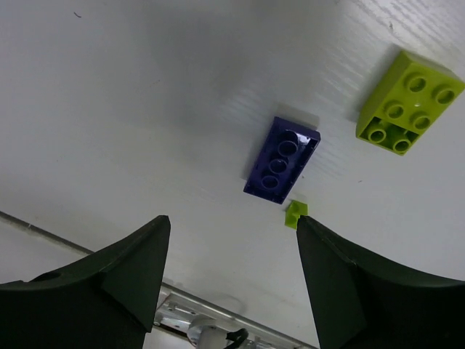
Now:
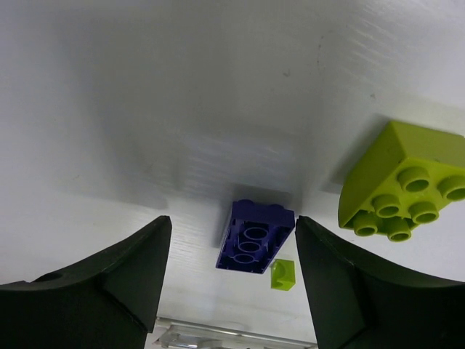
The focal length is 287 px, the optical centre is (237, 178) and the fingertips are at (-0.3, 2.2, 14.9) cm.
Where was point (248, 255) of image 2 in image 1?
[274, 178]
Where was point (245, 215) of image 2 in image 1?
[282, 126]
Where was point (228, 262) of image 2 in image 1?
[255, 185]
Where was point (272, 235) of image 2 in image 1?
[299, 153]
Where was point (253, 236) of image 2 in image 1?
[283, 152]
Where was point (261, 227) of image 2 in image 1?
[293, 141]
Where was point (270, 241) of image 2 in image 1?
[296, 161]
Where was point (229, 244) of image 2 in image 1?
[260, 162]
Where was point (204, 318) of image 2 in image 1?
[204, 286]
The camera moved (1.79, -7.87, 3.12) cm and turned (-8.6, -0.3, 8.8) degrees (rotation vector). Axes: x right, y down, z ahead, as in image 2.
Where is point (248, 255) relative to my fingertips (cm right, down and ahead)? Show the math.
Same point in image 1: (274, 178)
Lens distortion: small
With the camera's turn undone = (274, 178) rotated by (8.6, 0.3, -8.8) degrees = (272, 129)
Parallax in y = 129 - 255 = -126 px
Pixels from centre = 129 - 178 = -49 px
Depth = (focal length * move down - pixels from centre * move ahead) / parallax = (287 * (-7.87) - (-49) * 3.12) / (-126) = (-2258.69 - (-152.88)) / (-126) = -2105.81 / (-126) = 16.7 cm
Right of the camera = (x - centre x) * depth / focal length = (248 - 237) * 16.7 / 287 = 0.6 cm
Down from the camera = (y - centre y) * depth / focal length = (255 - 178) * 16.7 / 287 = 4.5 cm
From the fingertips = (right, down, depth) - fingertips = (0.6, 4.5, 16.7) - (-0.3, 2.2, 14.9) = (0.9, 2.3, 1.8) cm
Would closing now pinch that exact spot? no
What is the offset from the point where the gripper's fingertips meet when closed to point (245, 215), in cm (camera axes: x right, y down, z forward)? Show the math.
Same point in image 1: (282, 126)
Lens distortion: small
With the camera's turn undone = (282, 126) rotated by (8.6, 0.3, -8.8) degrees = (273, 73)
Parallax in y = 73 - 215 = -142 px
Pixels from centre = 73 - 178 = -105 px
Depth = (focal length * move down - pixels from centre * move ahead) / parallax = (287 * (-7.87) - (-105) * 3.12) / (-142) = (-2258.69 - (-327.6)) / (-142) = -1931.09 / (-142) = 13.6 cm
Right of the camera = (x - centre x) * depth / focal length = (245 - 237) * 13.6 / 287 = 0.4 cm
Down from the camera = (y - centre y) * depth / focal length = (215 - 178) * 13.6 / 287 = 1.8 cm
From the fingertips = (right, down, depth) - fingertips = (0.4, 1.8, 13.6) - (-0.3, 2.2, 14.9) = (0.7, -0.4, -1.3) cm
Would closing now pinch that exact spot? maybe
